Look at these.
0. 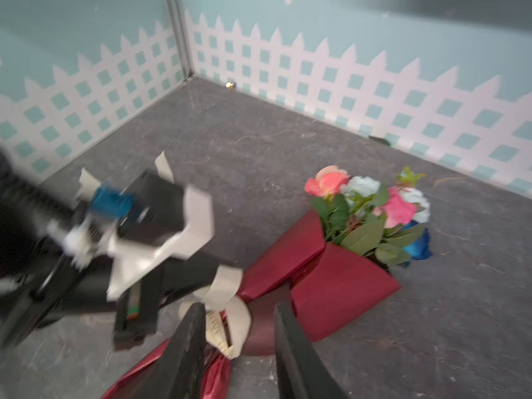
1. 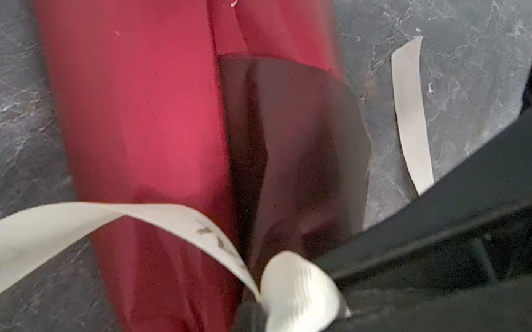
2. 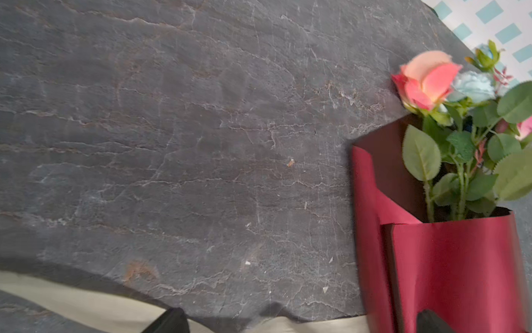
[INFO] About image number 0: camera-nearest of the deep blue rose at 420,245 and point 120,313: Point 120,313
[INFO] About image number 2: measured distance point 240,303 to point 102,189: 12.2 centimeters
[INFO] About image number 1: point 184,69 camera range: 14.5 centimeters
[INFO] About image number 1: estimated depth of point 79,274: 16.9 centimeters
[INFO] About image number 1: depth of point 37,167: 17.2 centimeters
